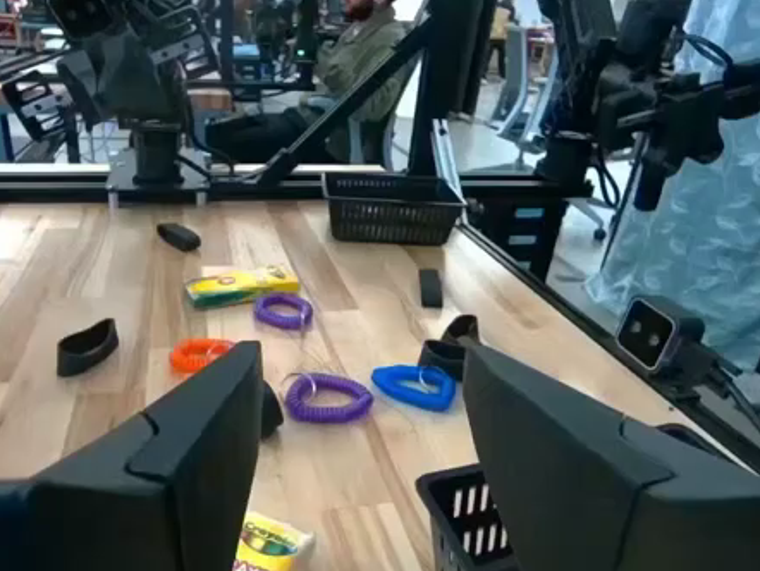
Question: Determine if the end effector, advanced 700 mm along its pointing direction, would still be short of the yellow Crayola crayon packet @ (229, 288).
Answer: Nope

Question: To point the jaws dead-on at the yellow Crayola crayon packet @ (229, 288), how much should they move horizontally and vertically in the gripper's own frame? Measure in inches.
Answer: Left: 3.4 in, down: 4.5 in

